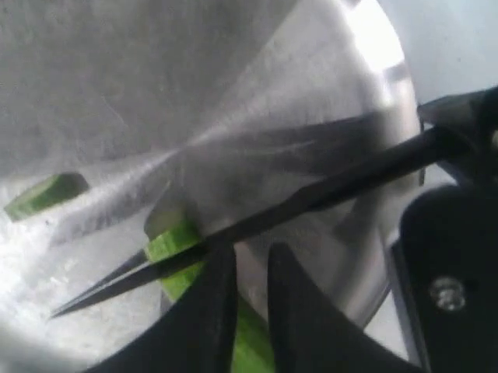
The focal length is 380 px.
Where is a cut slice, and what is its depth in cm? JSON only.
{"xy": [47, 195], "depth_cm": 16.1}
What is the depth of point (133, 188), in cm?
17.2
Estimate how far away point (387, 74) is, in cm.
21.8
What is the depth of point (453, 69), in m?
0.235
